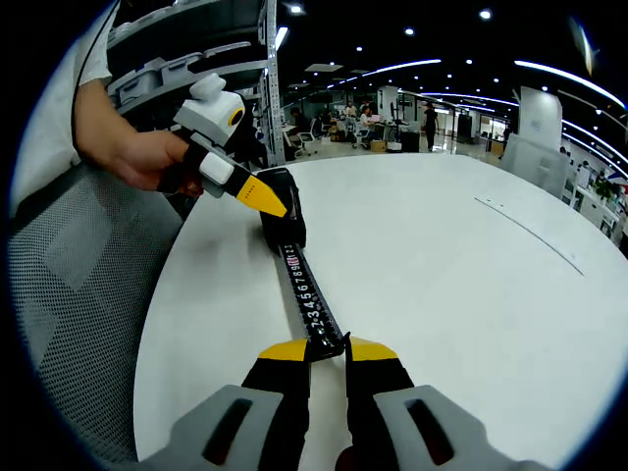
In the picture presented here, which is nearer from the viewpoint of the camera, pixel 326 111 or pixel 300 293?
pixel 300 293

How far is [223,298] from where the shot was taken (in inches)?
7.22

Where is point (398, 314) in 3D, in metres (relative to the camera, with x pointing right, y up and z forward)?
(0.064, -0.061, 0.160)

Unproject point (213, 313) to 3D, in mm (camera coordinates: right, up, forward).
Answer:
(-102, -67, 168)

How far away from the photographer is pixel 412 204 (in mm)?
333

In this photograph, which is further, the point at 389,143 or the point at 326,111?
the point at 326,111

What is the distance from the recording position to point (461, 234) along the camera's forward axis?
0.251 metres

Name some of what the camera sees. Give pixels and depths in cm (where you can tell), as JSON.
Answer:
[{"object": "case", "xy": [285, 221], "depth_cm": 21.4}, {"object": "grey mesh chair", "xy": [78, 294]}, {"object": "blade", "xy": [309, 304], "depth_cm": 14.5}]

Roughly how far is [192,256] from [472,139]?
22.134ft

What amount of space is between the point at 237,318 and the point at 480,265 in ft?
0.875

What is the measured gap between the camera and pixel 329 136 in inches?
208.29

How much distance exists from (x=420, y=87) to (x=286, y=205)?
696.3cm

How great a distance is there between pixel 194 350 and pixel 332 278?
147 millimetres

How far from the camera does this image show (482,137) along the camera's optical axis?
406.8cm

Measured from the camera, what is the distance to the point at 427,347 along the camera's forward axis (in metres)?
0.130

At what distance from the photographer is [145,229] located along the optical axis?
0.790 ft

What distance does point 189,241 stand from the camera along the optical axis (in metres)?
0.277

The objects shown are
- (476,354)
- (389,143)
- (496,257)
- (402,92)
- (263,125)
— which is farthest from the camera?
(402,92)
